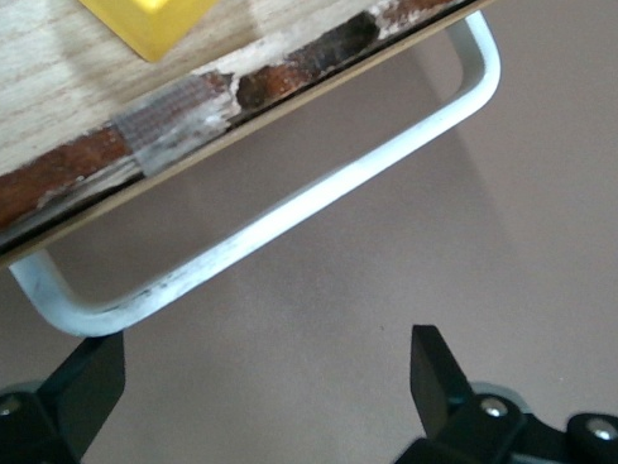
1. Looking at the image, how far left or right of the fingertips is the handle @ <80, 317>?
4.5 centimetres left
